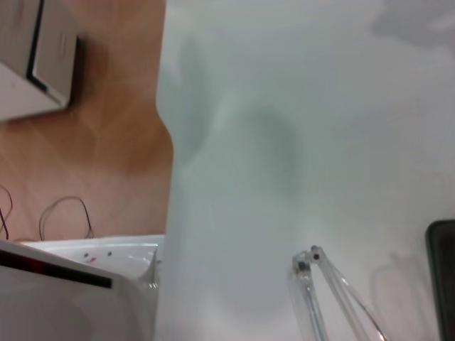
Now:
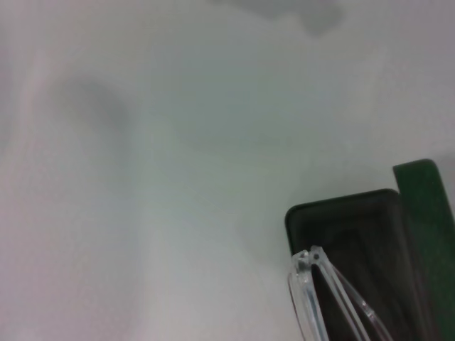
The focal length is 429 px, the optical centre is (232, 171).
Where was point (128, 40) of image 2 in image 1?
[300, 81]
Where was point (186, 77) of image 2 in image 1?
[345, 111]
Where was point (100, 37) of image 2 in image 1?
[279, 78]
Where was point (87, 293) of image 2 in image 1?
[258, 263]
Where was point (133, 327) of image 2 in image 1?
[292, 294]
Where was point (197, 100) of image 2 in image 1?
[353, 129]
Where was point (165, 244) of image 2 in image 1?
[321, 235]
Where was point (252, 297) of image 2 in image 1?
[391, 284]
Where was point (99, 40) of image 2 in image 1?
[278, 80]
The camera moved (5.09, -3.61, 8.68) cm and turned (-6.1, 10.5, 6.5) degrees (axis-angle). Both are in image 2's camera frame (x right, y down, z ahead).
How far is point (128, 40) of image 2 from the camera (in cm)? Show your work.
Same point in image 1: (300, 81)
Lens distortion: small
Corrected for the turn = (300, 81) rotated by (6.1, -10.5, -6.5) degrees = (208, 30)
Parallax in x = 208 - 128 = 80 px
Pixels from centre = 208 - 232 = -24 px
Depth = (focal length * move right - pixels from centre * move ahead) / parallax = (429 * 5.09 - (-24) * 8.68) / 80 = (2183.61 - (-208.32)) / 80 = 2391.93 / 80 = 29.9 cm
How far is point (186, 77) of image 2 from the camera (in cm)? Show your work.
Same point in image 1: (345, 111)
Lens distortion: small
Corrected for the turn = (345, 111) rotated by (6.1, -10.5, -6.5) degrees = (256, 58)
Parallax in x = 256 - 186 = 70 px
Pixels from centre = 256 - 232 = 24 px
Depth = (focal length * move right - pixels from centre * move ahead) / parallax = (429 * 5.09 - 24 * 8.68) / 70 = (2183.61 - 208.32) / 70 = 1975.29 / 70 = 28.2 cm
